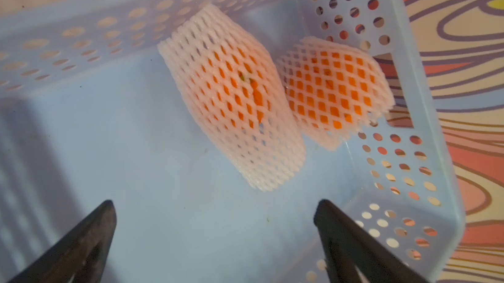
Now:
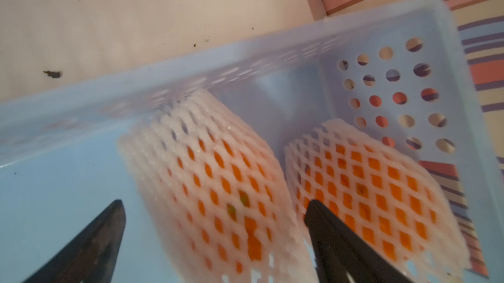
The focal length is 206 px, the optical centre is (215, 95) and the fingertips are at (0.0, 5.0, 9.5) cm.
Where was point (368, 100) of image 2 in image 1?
[333, 20]
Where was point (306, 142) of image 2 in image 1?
[289, 55]
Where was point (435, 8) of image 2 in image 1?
out of view
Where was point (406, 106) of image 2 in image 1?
[359, 17]
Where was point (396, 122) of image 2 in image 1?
[353, 32]
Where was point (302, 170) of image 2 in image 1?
[287, 73]
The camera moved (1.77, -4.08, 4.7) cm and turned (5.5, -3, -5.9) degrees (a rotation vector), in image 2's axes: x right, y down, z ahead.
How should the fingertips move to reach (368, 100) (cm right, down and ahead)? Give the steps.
Same point in image 1: (333, 20)
Lens distortion: small, but non-square pixels can throw off triangulation
Depth ≈ 15.5 cm
Right of the camera = (x − centre x) × depth ÷ focal length = (368 − 215) × 15.5 ÷ 206 = 11.5 cm
Down from the camera = (y − centre y) × depth ÷ focal length = (100 − 95) × 15.5 ÷ 206 = 0.4 cm
From the fingertips = (right, down, depth) − fingertips = (11.5, 0.4, 15.5) − (0.0, 5.0, 9.5) = (11.5, -4.6, 6.0) cm
Would the fingertips close on that exact spot? no
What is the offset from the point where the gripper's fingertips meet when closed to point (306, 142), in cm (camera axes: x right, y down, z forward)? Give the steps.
Same point in image 1: (289, 55)
Lens distortion: small, but non-square pixels can throw off triangulation
Depth ≈ 15.2 cm
Right of the camera ≈ 6.7 cm
Down from the camera ≈ 3.2 cm
From the fingertips = (right, down, depth) − fingertips = (6.7, 3.2, 15.2) − (0.0, 5.0, 9.5) = (6.7, -1.8, 5.7) cm
Would the fingertips close on that exact spot? no
